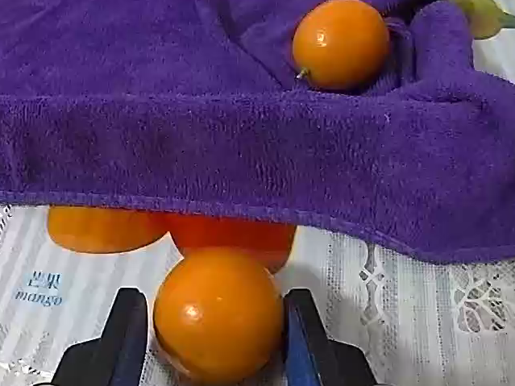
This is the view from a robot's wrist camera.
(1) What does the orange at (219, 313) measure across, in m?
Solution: 0.029 meters
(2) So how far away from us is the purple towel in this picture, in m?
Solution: 0.207 meters
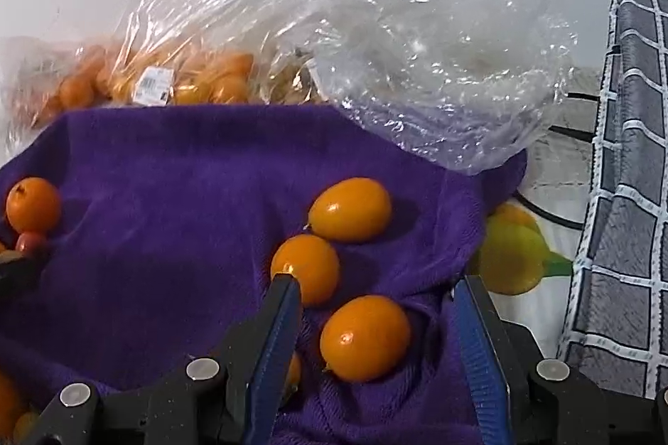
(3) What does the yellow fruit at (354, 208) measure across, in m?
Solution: 0.041 meters
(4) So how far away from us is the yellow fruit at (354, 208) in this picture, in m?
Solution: 0.212 meters
